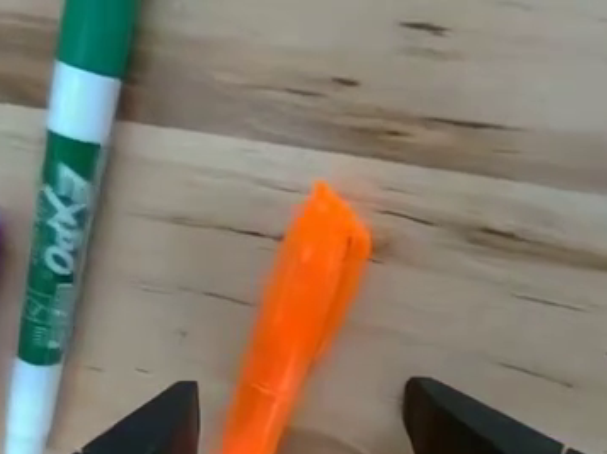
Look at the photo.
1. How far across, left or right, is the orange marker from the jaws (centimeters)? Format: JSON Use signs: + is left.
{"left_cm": 0.7}
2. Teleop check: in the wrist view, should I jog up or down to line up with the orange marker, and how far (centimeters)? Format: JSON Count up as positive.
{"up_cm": 0.8}
